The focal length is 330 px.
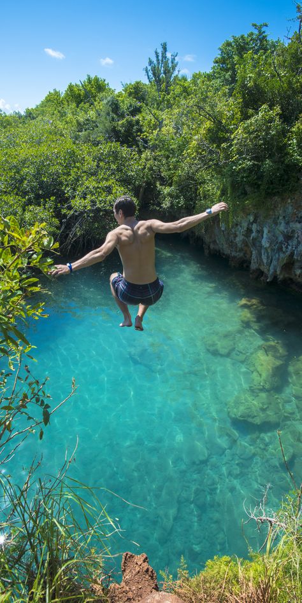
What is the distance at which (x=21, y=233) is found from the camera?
251cm

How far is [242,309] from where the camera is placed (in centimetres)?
1186

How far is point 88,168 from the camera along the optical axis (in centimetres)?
1450

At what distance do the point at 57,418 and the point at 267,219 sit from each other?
933 cm

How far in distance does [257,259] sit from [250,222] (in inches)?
60.4

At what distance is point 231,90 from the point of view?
1933 cm

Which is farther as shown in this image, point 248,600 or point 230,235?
point 230,235

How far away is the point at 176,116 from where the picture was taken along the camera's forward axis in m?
14.4

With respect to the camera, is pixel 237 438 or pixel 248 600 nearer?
pixel 248 600

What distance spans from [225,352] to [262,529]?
4685mm

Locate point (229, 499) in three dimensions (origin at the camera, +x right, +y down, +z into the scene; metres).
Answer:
(1.51, 3.79, 6.30)

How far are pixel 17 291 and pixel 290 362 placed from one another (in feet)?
28.9

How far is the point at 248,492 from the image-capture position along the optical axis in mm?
6402

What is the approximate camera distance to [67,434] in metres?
7.43

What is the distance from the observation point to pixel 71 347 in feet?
33.0

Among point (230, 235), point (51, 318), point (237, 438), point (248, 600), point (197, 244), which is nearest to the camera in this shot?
point (248, 600)

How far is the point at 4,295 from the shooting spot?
2.20m

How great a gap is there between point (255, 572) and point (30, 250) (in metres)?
3.95

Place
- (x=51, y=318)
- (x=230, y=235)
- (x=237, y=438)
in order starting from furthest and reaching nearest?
(x=230, y=235) > (x=51, y=318) > (x=237, y=438)

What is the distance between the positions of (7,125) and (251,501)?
32.7 meters

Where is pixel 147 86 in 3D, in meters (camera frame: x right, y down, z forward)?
(-0.32, -19.35, 29.61)

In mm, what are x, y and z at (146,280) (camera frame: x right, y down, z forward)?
(-59, -305, 4695)
